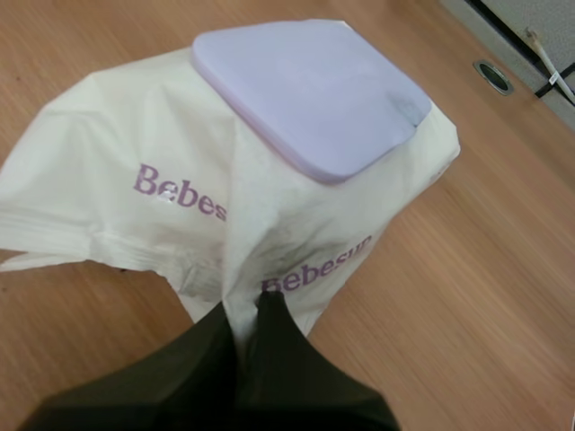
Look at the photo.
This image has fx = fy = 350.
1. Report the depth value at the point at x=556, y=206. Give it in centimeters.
The camera is 36.2 centimeters from the point at x=556, y=206.
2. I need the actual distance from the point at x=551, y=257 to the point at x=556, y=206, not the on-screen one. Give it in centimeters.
I'd say 9.1 centimeters.
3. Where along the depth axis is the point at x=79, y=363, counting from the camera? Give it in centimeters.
I'd say 11.7 centimeters.
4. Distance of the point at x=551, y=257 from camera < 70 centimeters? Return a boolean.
true
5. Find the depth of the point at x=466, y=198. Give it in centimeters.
Close to 28.8 centimeters.
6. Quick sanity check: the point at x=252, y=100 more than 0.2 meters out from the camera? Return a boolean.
false
